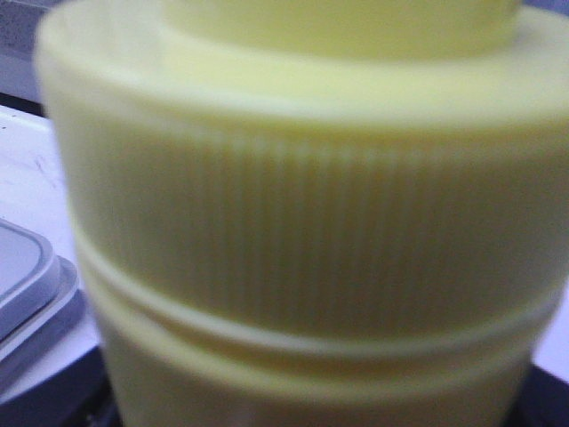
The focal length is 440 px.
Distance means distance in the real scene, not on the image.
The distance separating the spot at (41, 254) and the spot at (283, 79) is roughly 0.131 metres.
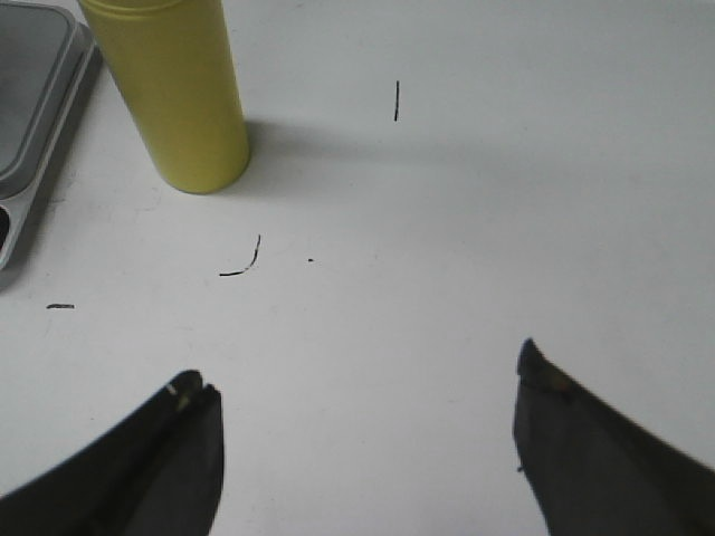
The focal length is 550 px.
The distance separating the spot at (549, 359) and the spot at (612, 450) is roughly 0.262 metres.
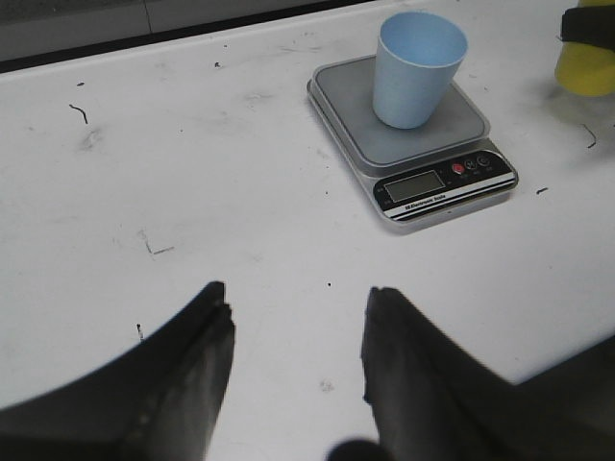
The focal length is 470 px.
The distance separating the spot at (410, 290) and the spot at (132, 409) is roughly 0.348 metres.
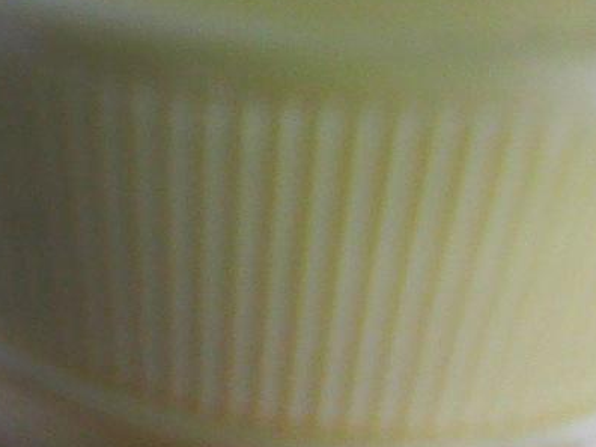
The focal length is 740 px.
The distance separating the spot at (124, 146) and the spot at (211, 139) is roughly 0.011 metres.
